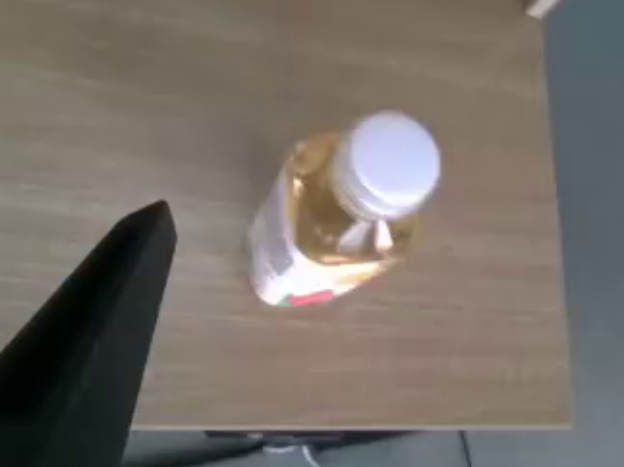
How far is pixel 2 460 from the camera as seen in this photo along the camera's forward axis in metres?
0.073

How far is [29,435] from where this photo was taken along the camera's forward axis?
7.7 centimetres

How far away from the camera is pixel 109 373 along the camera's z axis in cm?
9.5

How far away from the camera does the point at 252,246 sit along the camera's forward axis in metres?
0.381

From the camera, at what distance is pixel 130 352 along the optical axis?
105mm

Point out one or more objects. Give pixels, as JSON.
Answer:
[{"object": "bottle", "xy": [340, 213]}]
